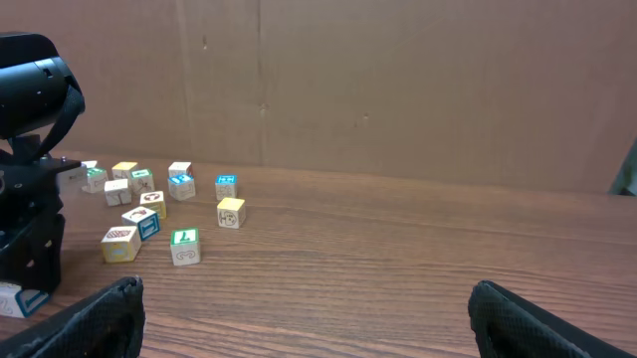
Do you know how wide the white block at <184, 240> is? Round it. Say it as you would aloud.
Three centimetres.

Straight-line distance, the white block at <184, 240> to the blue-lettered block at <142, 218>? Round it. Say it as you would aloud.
Eight centimetres.

